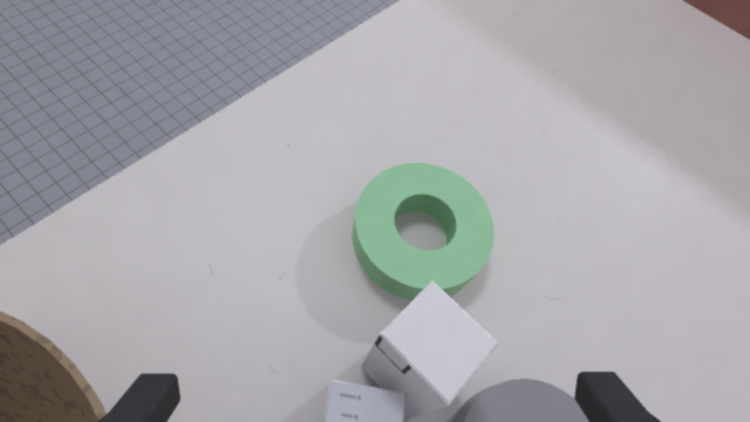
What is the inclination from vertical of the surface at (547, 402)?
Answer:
90°
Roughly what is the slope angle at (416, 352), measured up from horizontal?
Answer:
0°
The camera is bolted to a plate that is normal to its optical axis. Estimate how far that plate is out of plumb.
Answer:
61°
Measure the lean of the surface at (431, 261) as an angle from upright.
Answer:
90°
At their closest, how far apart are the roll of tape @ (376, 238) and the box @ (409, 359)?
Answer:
0.5 inches
